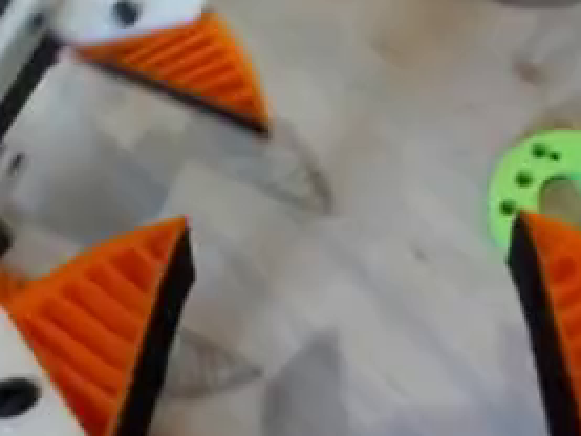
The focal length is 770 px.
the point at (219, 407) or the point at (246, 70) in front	point at (246, 70)
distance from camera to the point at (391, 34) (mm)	470
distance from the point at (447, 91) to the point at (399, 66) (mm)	33
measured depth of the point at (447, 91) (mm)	460
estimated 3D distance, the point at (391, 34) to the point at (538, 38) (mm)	89
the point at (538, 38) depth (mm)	458
